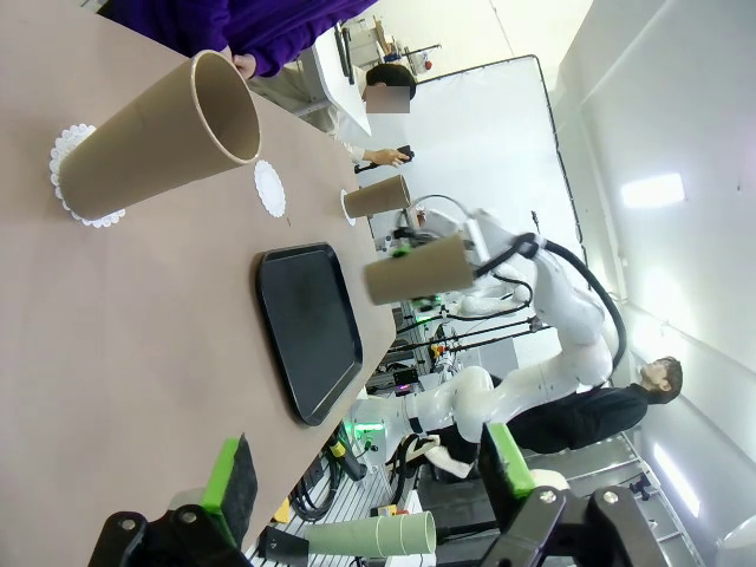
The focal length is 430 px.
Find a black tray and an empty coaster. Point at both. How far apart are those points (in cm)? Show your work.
Black tray: pixel (310, 332), depth ≈ 68.5 cm
Empty coaster: pixel (269, 188), depth ≈ 66.4 cm
Gap in the image plane ≈ 24.1 cm
Depth gap = 68.5 − 66.4 = 2.1 cm
Straight-line distance = √(gap in the image plane² + depth gap²) = √(24.1² + 2.1²) = 24.2 cm
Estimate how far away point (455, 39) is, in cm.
365.0
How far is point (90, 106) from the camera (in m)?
0.305
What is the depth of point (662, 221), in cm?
265.1
